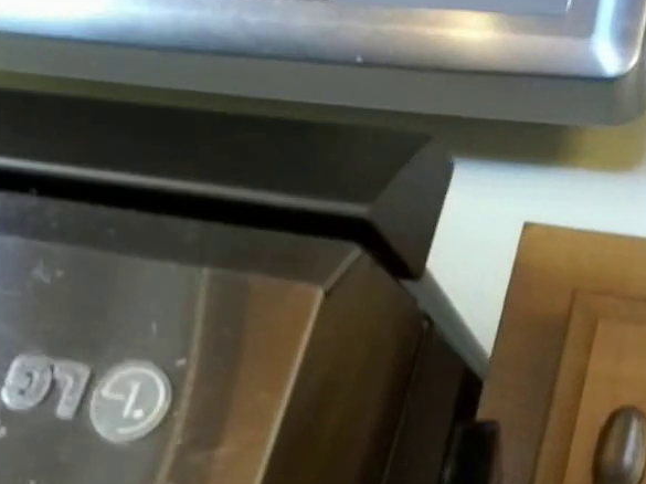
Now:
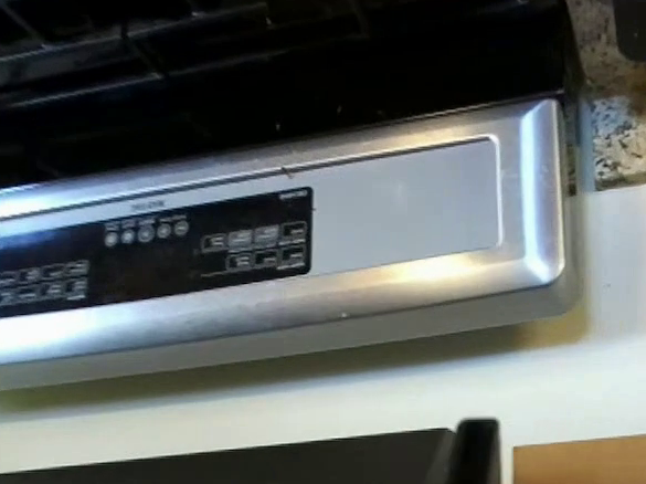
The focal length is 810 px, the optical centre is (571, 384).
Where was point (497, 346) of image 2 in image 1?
[535, 155]
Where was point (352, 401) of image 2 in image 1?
hidden
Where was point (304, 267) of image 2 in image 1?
out of view
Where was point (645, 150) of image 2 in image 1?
out of view
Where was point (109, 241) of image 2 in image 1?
out of view
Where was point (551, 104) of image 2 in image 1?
out of view
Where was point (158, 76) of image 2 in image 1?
out of view
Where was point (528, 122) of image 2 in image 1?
out of view
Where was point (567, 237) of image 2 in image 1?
out of view
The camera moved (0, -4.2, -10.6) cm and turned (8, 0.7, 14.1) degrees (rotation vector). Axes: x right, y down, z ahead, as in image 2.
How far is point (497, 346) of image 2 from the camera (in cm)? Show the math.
In image 1: (535, 155)
Lens distortion: small
Without the rotation = (535, 155) rotated by (-8, -0.7, -14.1) degrees = (487, 288)
Parallax in y = 288 - 346 = -58 px
Pixels from centre = 288 - 384 = -96 px
Depth = (focal length * move down - pixels from centre * move ahead) / parallax = (810 * (-4.2) - (-96) * (-10.6)) / (-58) = (-3402 - 1017.6) / (-58) = -4419.6 / (-58) = 76.2 cm
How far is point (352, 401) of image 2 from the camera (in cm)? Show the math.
In image 1: hidden, so can't triangulate
Depth by eye: about 78.4 cm
